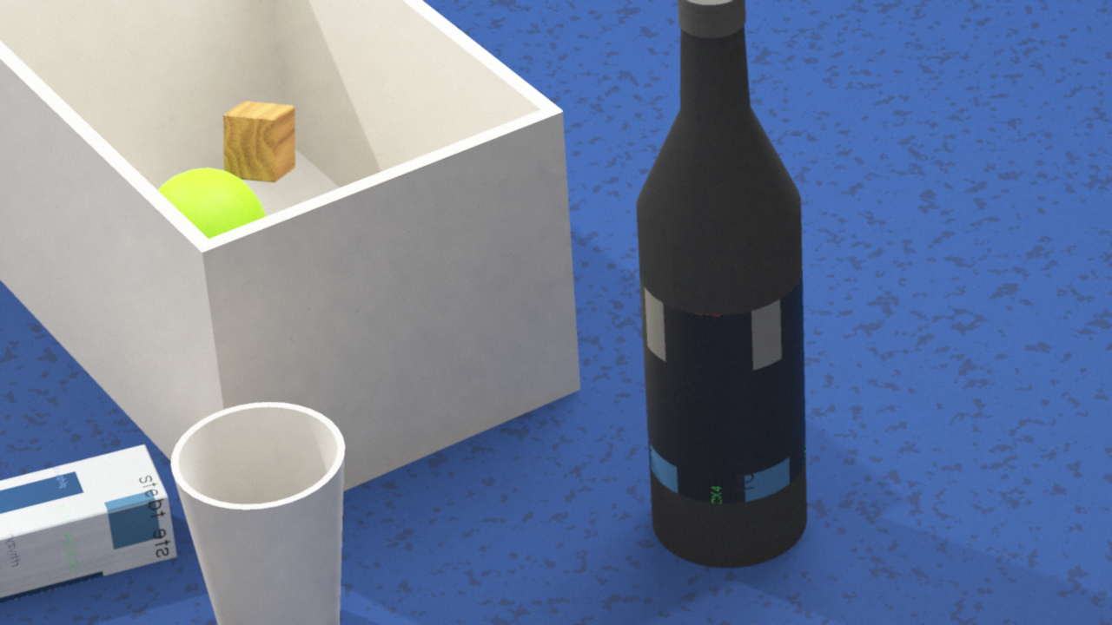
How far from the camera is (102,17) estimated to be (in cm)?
193.6

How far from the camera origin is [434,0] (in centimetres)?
218.0

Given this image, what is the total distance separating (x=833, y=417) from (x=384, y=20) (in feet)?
1.033

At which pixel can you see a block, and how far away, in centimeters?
[260, 141], 186.6 centimeters

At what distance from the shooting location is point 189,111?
1999 millimetres

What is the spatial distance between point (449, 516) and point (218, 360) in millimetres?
148

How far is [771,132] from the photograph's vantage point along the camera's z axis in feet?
6.688

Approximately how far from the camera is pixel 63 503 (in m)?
1.732

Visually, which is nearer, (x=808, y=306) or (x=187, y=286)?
(x=187, y=286)

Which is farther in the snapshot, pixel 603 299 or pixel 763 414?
pixel 603 299

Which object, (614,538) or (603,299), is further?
(603,299)

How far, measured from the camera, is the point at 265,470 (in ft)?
5.544

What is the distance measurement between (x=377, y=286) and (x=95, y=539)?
0.602 feet

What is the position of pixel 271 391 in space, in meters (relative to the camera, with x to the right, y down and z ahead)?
(-0.138, 0.038, 1.733)

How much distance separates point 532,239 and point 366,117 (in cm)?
19.9

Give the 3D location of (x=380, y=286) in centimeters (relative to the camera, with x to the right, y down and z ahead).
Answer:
(-8.5, -1.2, 174.0)

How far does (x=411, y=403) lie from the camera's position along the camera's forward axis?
5.865 feet

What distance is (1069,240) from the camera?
1.935 metres
